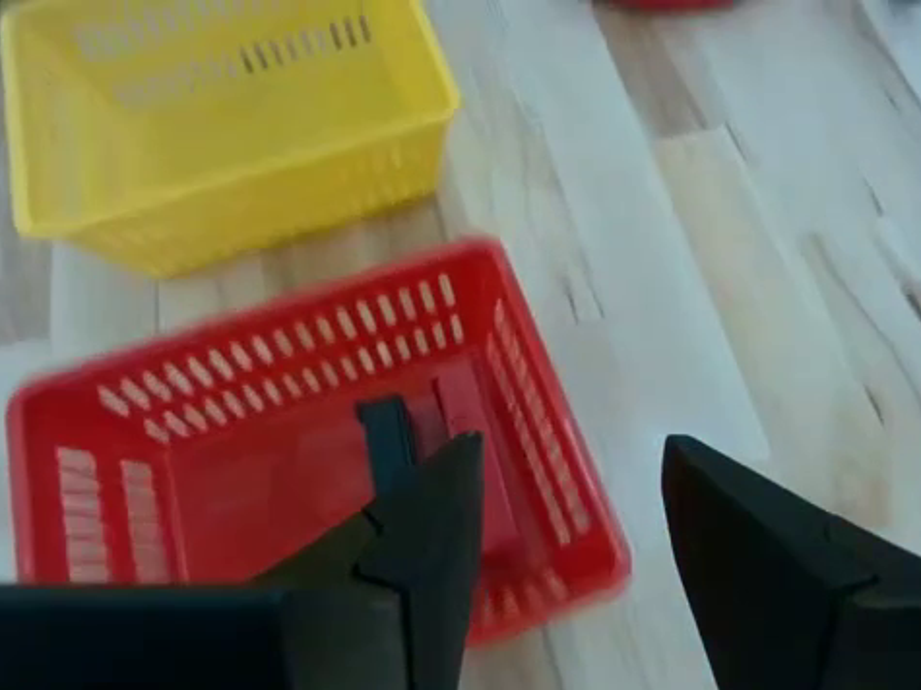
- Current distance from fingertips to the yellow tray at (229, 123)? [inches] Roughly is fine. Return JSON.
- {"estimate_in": 10}
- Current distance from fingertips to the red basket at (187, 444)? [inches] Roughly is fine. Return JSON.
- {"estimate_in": 7}
